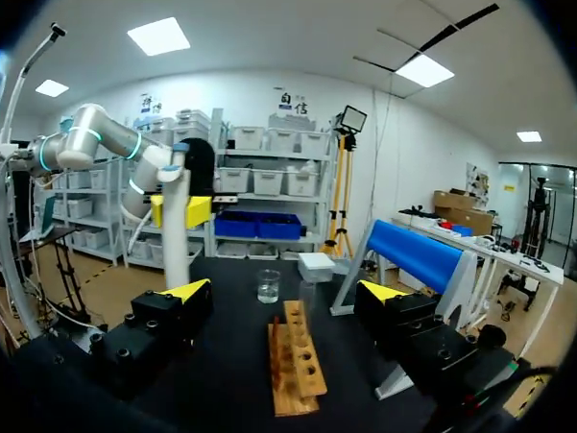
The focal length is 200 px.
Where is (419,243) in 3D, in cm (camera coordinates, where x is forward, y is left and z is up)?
(29.7, -22.6, -4.8)

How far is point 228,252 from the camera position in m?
2.13

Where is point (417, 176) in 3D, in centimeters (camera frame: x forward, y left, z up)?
(269.9, -204.1, 62.6)

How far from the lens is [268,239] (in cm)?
195.3

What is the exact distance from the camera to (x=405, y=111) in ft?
8.23

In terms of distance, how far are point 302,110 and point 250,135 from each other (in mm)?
964

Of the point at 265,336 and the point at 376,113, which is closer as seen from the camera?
the point at 265,336

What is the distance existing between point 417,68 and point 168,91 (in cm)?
324.7

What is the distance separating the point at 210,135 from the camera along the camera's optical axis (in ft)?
5.77

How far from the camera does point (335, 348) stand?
0.37 m

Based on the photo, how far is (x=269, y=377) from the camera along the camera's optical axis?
28.2cm

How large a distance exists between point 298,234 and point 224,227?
0.72m

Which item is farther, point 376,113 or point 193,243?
point 376,113

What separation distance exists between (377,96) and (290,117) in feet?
4.65

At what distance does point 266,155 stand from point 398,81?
2.15m

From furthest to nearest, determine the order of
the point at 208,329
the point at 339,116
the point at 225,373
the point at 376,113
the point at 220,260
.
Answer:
the point at 376,113
the point at 339,116
the point at 220,260
the point at 208,329
the point at 225,373

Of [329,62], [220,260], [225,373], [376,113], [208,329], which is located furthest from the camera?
[376,113]

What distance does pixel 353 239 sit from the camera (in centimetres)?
268.2

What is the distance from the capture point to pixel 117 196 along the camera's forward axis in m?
2.02

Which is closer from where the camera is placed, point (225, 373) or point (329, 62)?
point (225, 373)

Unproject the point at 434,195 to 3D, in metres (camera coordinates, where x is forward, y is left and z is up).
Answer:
(2.655, -2.370, 0.327)

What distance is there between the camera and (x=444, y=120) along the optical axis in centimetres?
262.2

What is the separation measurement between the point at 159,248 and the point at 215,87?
6.882 feet
